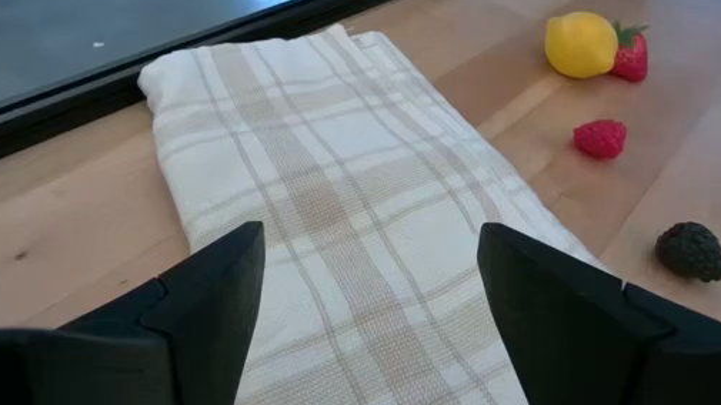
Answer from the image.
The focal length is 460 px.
### I want a half-size crop that includes the strawberry at pixel <630, 64>. Which half do I discard, right or left?
Left.

### Would you need to subtract from the lemon's x-coordinate to reach the centre's x?
Yes.

### Is the claim 'the lemon is not on the left side of the photo' correct?
Yes.

